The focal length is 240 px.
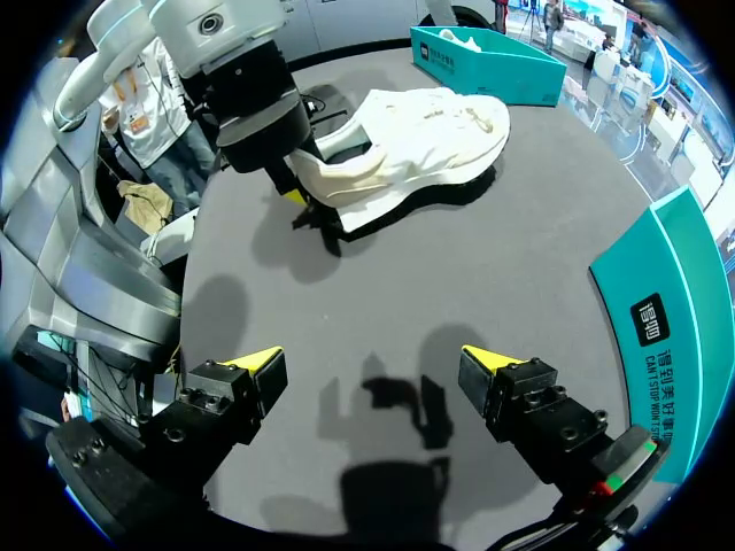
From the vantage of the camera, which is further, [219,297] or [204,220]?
[204,220]

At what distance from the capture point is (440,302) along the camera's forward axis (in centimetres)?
25.9

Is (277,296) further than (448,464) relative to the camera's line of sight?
Yes

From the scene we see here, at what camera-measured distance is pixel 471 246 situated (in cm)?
28.2

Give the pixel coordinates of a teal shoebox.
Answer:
[677,299]

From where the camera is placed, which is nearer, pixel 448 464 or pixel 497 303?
pixel 448 464

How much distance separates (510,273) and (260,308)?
31.5cm

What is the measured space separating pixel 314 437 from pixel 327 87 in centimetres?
78.7

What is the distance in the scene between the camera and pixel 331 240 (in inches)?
12.45

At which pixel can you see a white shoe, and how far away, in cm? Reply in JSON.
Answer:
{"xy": [418, 132], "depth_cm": 25.7}

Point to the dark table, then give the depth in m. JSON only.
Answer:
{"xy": [458, 276], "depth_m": 0.269}

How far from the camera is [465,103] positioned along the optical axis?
27.2cm

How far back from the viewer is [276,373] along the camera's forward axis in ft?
0.311

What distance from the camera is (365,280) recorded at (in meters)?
0.284

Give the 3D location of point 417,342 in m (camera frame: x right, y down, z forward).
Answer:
(0.047, 0.082, 0.243)

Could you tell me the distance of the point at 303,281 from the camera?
0.295 m

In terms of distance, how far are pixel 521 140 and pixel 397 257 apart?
351 millimetres

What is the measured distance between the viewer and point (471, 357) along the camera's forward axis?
96 millimetres

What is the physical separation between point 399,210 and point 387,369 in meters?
0.201

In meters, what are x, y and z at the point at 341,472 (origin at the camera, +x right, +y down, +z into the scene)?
(-0.033, 0.222, 0.187)
